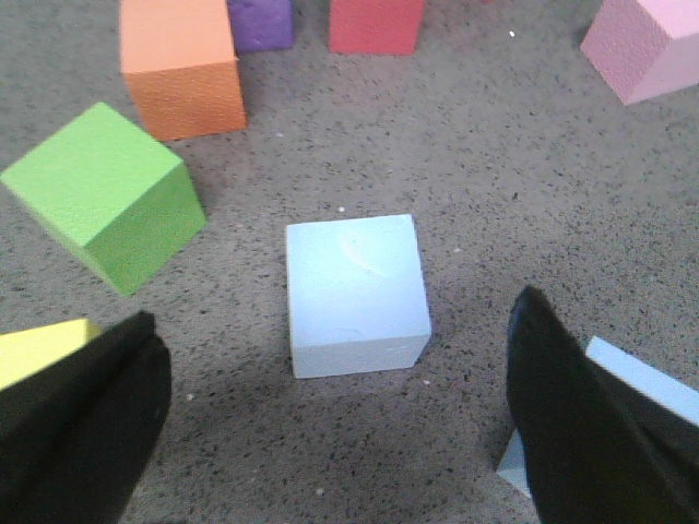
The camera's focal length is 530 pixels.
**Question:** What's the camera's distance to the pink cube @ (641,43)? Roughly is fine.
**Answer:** Estimated at 34 centimetres.

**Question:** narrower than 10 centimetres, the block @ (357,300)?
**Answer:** yes

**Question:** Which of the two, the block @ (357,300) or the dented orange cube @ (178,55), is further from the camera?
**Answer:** The dented orange cube is the farther one.

